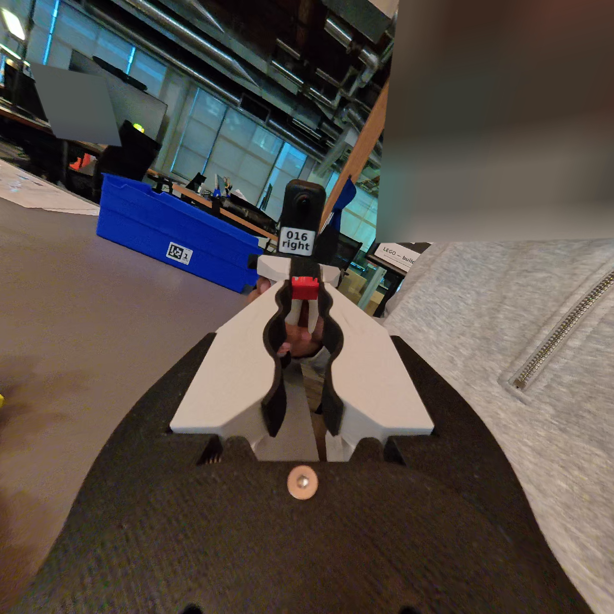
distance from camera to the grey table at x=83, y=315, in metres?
0.245 m
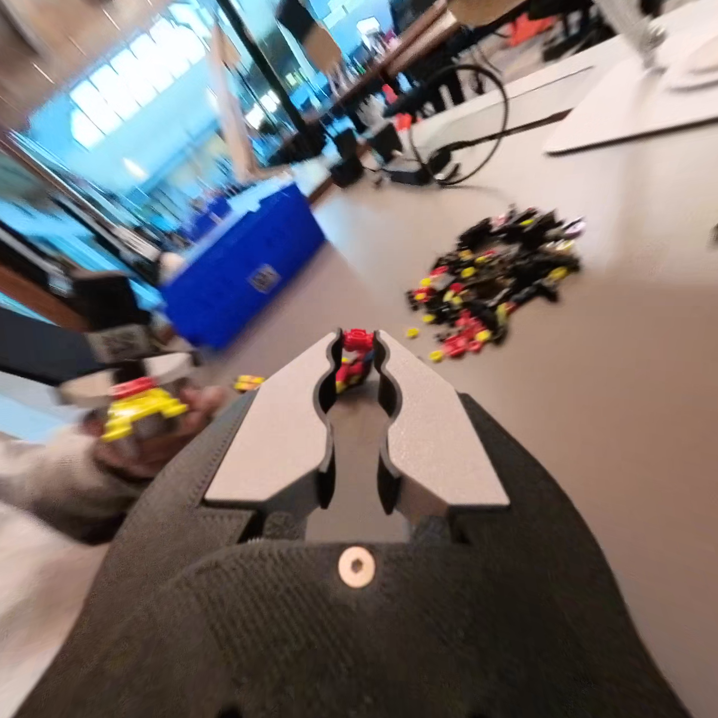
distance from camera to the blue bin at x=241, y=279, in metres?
0.461 m
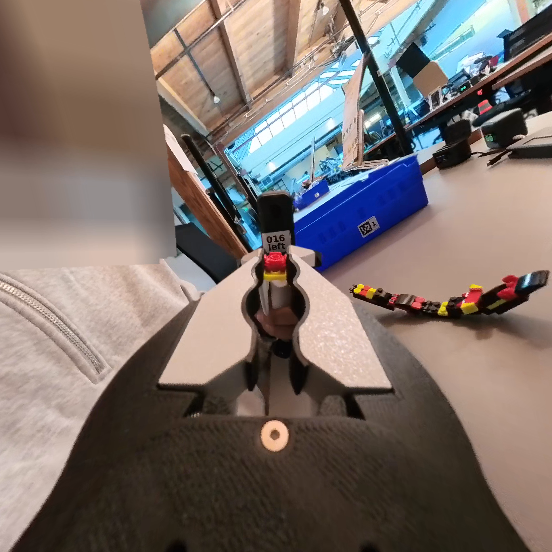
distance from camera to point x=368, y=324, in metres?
0.083 m
